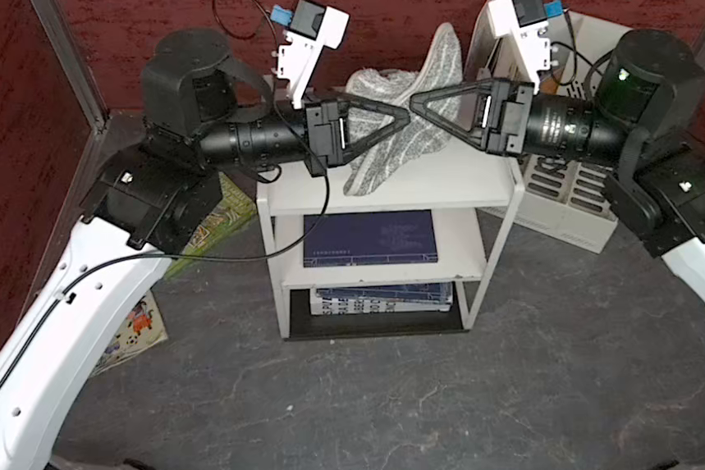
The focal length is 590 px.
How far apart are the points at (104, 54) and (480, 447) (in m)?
0.957
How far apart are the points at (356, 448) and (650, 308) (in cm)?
52.3
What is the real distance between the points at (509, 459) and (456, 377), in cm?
12.8
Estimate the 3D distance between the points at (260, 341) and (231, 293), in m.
0.099
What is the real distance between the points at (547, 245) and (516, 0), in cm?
62.5
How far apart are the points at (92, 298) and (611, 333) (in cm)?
79.9
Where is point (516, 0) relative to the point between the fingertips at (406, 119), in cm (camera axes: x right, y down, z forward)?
9.3, -10.1, -3.3
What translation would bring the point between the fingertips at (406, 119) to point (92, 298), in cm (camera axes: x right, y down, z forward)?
-23.4, 13.8, -13.3
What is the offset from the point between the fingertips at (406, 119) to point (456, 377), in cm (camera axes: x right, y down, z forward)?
10.4, 35.8, 33.5
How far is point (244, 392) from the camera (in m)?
0.873
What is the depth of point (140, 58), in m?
1.167
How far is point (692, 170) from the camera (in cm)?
47.5
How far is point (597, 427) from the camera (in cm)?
85.3
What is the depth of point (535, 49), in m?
0.533
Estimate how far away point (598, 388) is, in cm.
88.2
